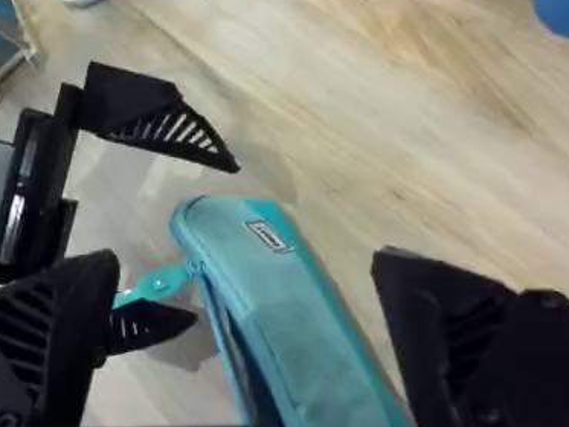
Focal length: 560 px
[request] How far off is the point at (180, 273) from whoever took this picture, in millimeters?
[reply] Estimated at 339 mm.
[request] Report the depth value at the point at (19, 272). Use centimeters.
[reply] Approximately 31 cm.
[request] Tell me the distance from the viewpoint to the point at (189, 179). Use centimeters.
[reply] Roughly 47 cm from the viewpoint.
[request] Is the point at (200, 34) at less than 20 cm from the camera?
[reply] no
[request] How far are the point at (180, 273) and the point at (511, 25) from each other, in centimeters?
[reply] Somewhere around 28 cm.
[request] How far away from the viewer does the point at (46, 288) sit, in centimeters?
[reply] Close to 15 cm.
